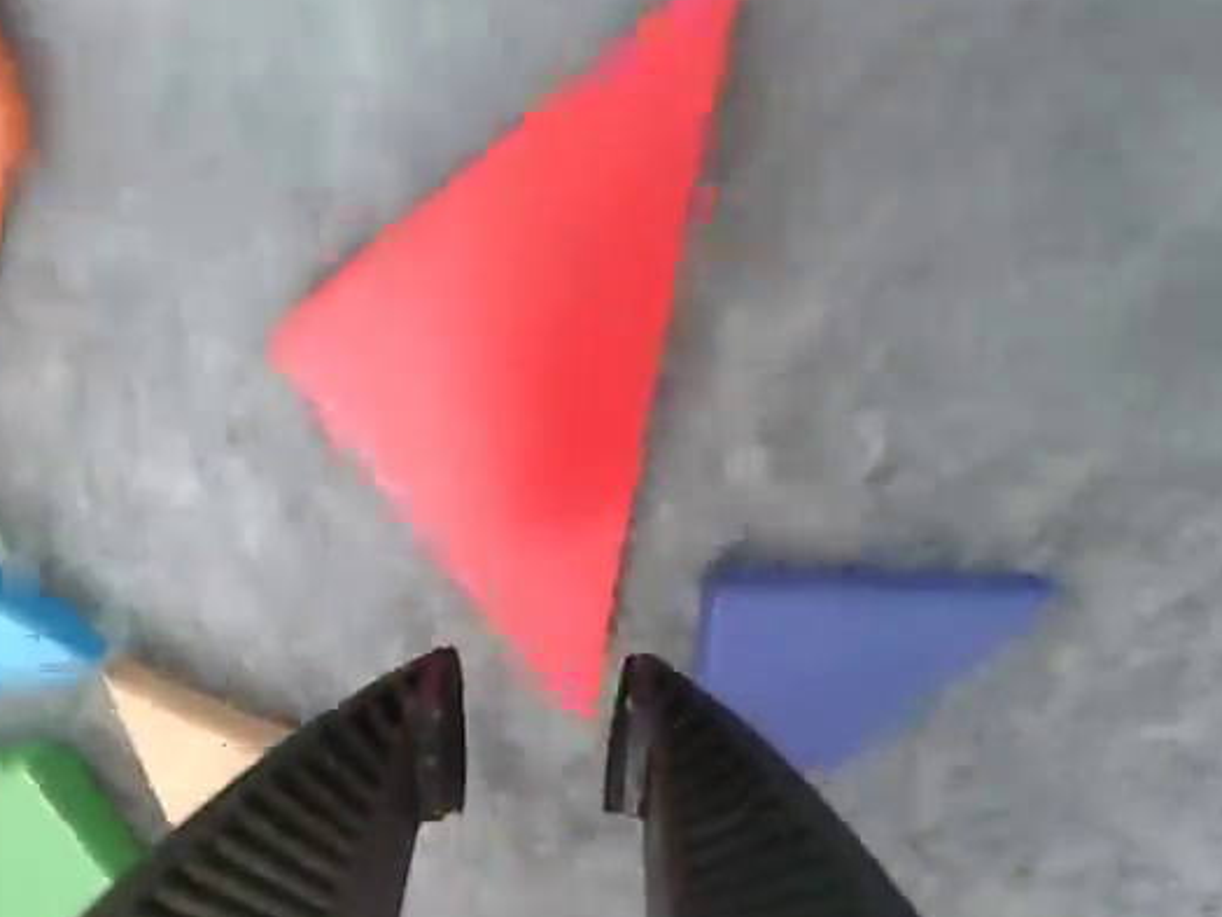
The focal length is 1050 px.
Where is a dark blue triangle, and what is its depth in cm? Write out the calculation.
Location: (843, 654)
Endpoints: (870, 740), (876, 568)
Span in pixels = √((876 − 870)² + (740 − 568)²) = 172 px
Physical span ≈ 2.7 cm
Depth = focal length × physical span / span in pixels = 1050 × 2.7 / 172 = 16.5 cm
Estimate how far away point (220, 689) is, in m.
0.168
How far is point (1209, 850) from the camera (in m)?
0.175
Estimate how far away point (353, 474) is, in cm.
15.5
